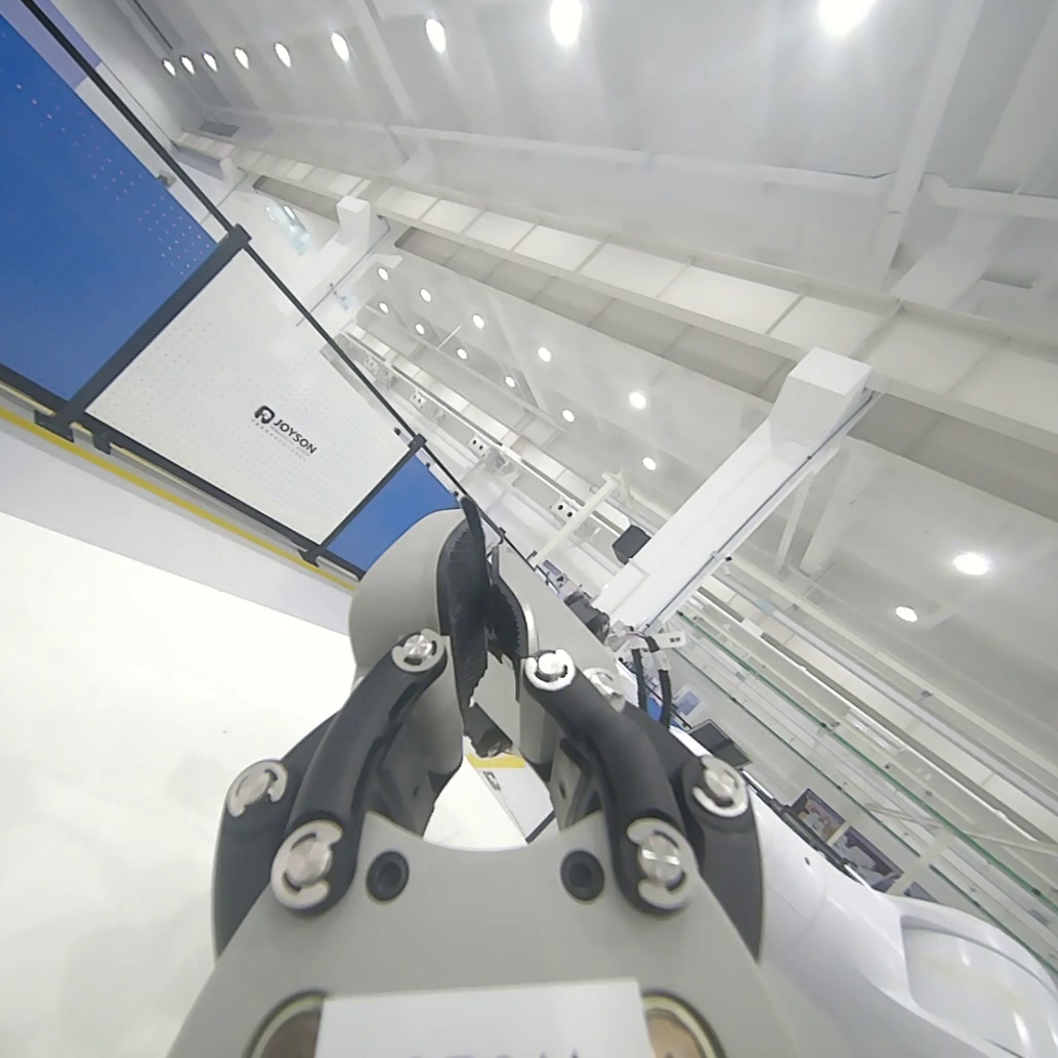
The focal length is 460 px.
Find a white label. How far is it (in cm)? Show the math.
Pixel: (554, 1018)
Edges: (322, 1018), (642, 1018)
Apparent size = 642 - 322 = 320 px
Real size ≈ 3.2 cm
Distance from the camera = focal length * real size / apparent size = 460 * 3.2 / 320 = 4.6 cm
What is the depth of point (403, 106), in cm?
373.3
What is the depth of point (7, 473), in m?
1.401
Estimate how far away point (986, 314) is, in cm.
215.0
